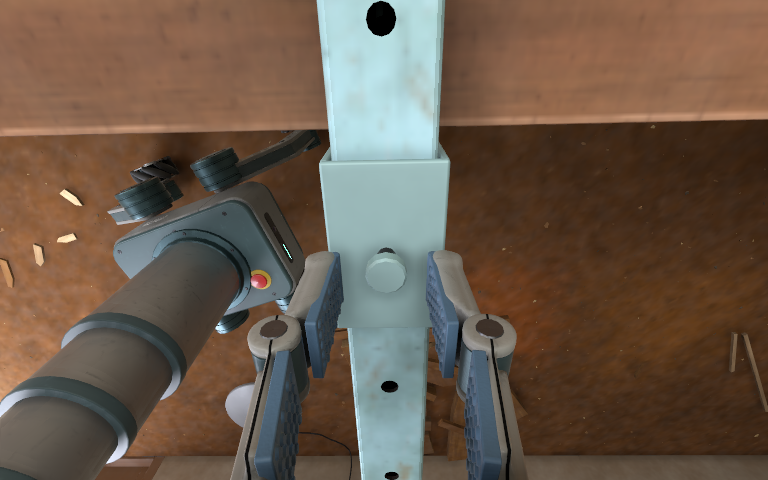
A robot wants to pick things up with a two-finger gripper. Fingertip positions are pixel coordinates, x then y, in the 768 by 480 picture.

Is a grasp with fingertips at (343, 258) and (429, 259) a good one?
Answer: Yes

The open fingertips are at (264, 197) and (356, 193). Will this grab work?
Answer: No

